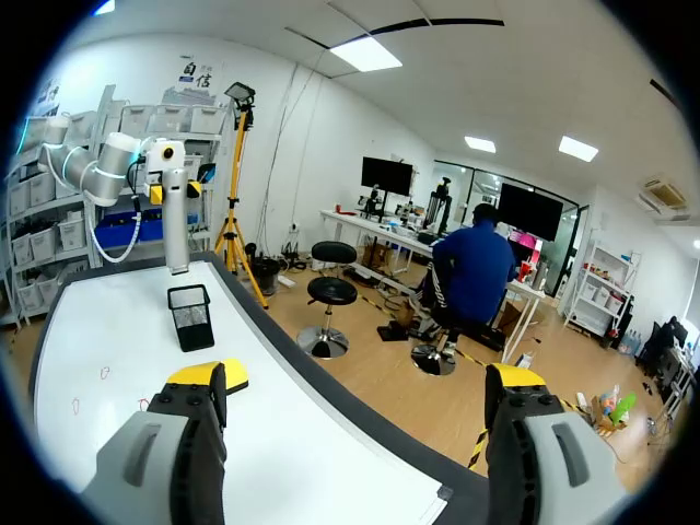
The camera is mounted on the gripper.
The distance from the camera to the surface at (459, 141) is 13.0 ft.
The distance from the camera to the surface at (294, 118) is 7.9 ft.
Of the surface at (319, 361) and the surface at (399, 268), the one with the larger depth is the surface at (399, 268).
